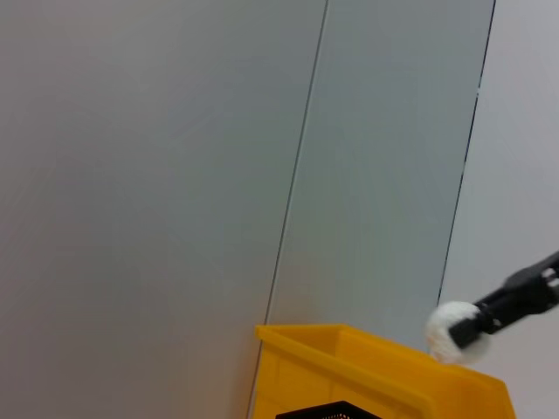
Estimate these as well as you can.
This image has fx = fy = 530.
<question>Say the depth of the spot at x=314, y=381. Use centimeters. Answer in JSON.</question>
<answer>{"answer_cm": 46}</answer>
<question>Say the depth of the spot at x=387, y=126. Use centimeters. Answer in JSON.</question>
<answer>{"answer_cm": 66}</answer>
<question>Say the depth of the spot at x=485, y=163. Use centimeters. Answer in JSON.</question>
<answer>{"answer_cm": 82}</answer>
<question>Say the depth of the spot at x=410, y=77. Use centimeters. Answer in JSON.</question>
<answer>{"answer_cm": 69}</answer>
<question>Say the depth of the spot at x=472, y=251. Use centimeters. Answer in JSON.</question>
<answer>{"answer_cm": 82}</answer>
